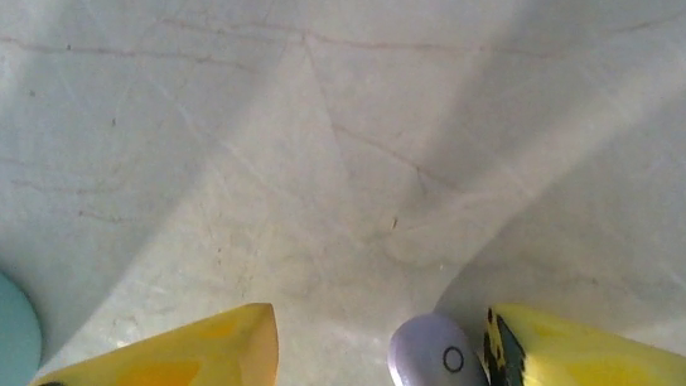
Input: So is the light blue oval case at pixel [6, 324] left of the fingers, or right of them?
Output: left
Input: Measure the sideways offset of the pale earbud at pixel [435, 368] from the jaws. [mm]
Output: right 9 millimeters
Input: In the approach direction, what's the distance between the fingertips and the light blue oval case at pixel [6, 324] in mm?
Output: 11 millimeters
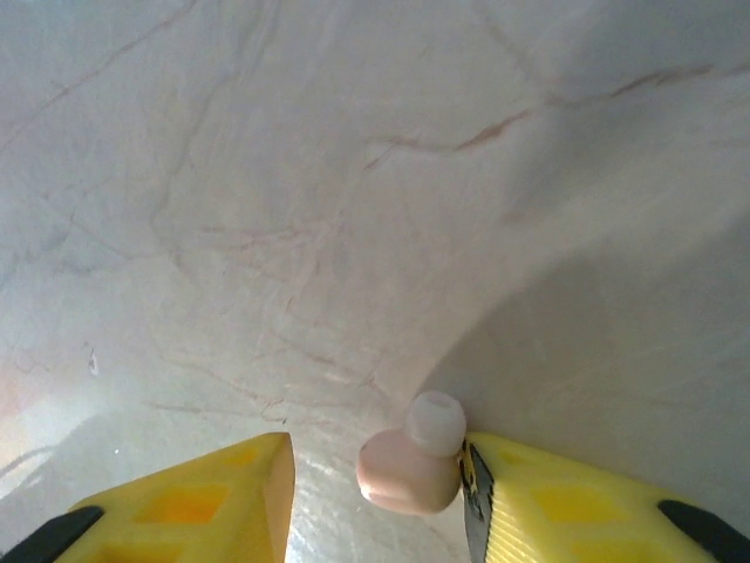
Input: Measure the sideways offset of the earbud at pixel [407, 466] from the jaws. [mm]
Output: right 6 millimeters
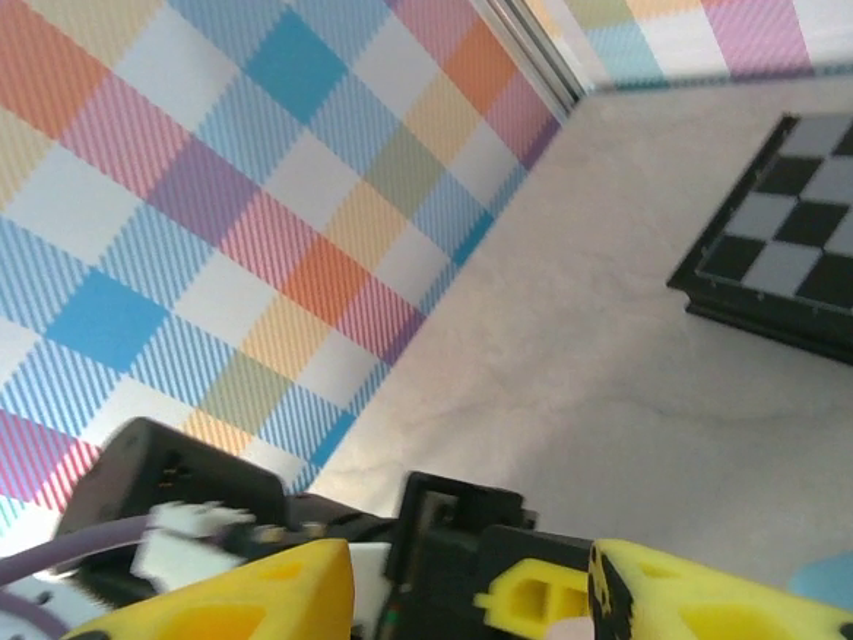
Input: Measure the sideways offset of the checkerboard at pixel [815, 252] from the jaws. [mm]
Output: right 247 millimeters
